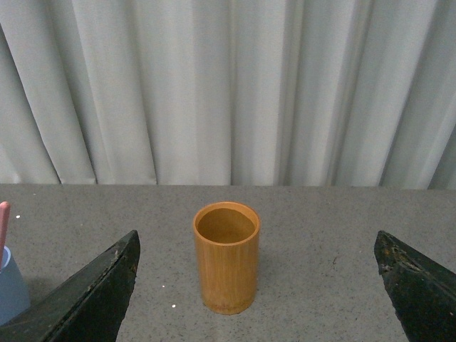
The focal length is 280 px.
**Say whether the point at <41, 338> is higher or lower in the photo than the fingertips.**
Lower.

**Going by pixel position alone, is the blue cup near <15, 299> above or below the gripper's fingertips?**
Below.

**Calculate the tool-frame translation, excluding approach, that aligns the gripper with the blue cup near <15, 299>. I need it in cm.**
Left 26.5 centimeters / down 23.0 centimeters.

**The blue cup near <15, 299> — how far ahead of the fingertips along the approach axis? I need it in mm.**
140 millimeters.

